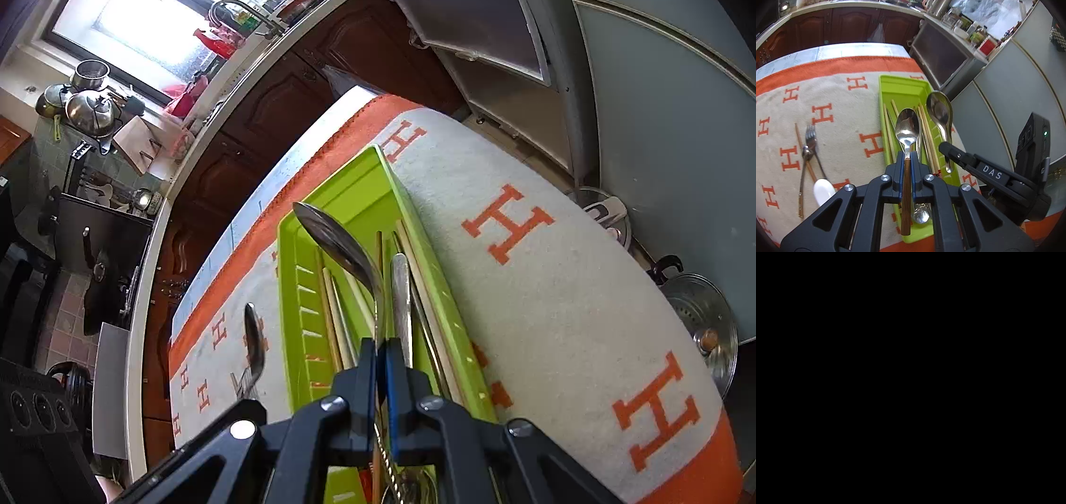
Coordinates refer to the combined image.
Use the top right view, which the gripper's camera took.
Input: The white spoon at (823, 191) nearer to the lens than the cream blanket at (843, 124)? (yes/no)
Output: Yes
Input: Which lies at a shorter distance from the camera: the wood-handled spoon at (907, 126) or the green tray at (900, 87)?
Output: The wood-handled spoon
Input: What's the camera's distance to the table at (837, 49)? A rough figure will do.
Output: 29cm
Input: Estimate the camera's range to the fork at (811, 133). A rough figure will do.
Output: 15cm
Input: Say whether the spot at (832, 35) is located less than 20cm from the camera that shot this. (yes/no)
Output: No
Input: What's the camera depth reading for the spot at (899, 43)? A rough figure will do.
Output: 91cm
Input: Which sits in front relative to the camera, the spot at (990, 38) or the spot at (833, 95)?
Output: The spot at (833, 95)
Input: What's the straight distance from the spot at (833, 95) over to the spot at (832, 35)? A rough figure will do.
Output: 82cm
